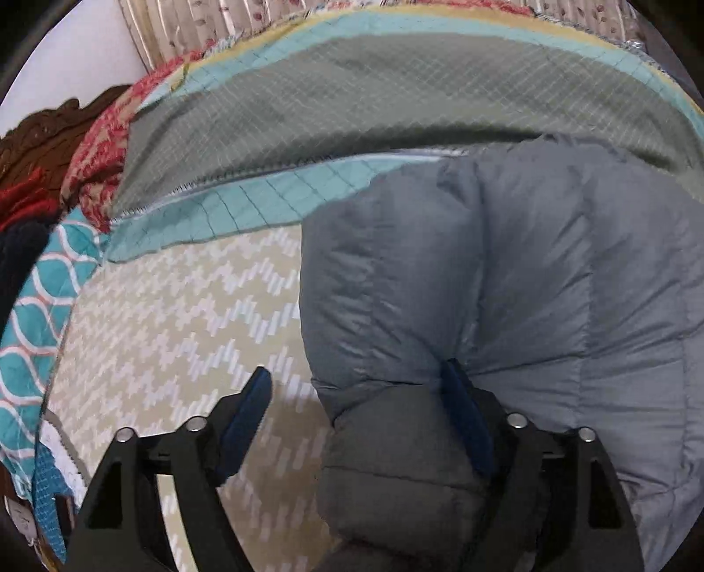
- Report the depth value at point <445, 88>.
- Depth: 21.8 centimetres.
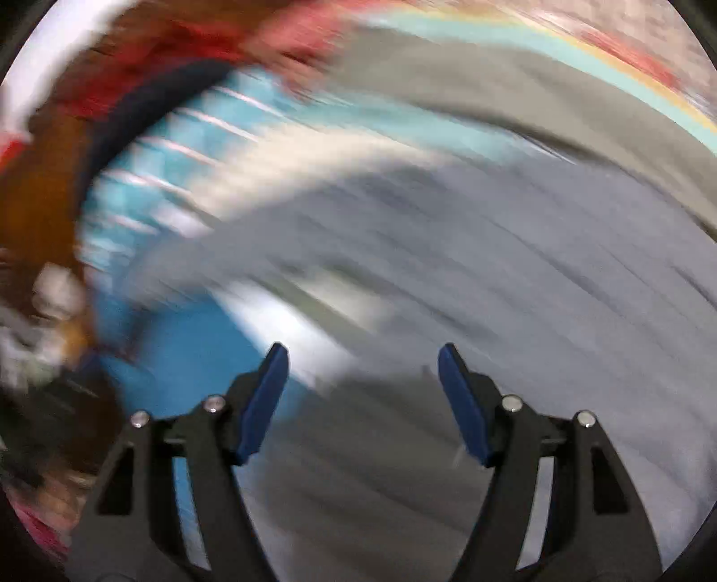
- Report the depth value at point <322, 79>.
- Depth: 49.7 centimetres.
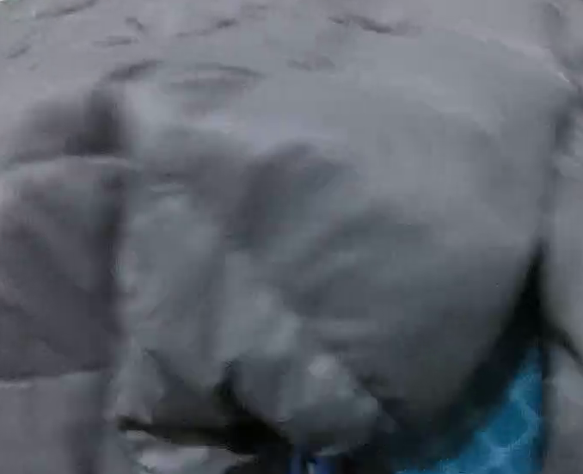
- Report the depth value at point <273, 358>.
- Depth: 10.2 centimetres.
